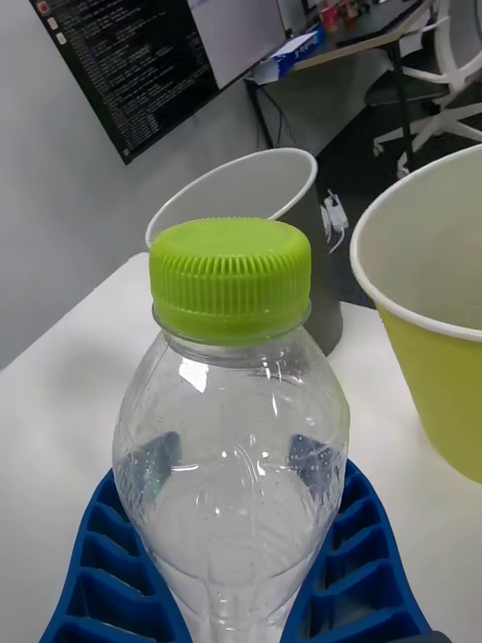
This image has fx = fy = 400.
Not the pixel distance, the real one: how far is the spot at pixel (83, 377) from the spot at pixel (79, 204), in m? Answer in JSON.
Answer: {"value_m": 1.25}
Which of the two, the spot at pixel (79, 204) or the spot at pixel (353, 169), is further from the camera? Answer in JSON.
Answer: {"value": "spot at pixel (353, 169)"}
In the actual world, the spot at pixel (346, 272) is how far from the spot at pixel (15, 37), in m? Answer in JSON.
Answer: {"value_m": 1.58}
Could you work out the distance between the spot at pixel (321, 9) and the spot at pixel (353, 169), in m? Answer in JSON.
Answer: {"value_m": 0.87}
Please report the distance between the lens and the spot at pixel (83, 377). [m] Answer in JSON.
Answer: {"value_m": 0.73}
